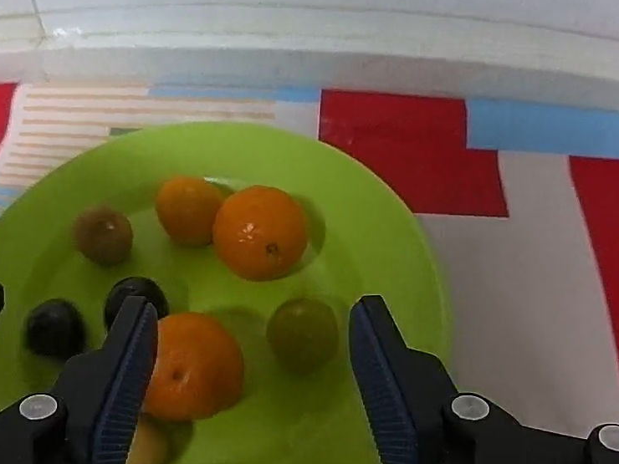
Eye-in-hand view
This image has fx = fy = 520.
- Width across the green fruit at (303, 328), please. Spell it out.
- One inch
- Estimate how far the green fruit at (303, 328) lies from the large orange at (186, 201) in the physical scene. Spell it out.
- Three inches
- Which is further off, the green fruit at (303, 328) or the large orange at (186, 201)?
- The large orange
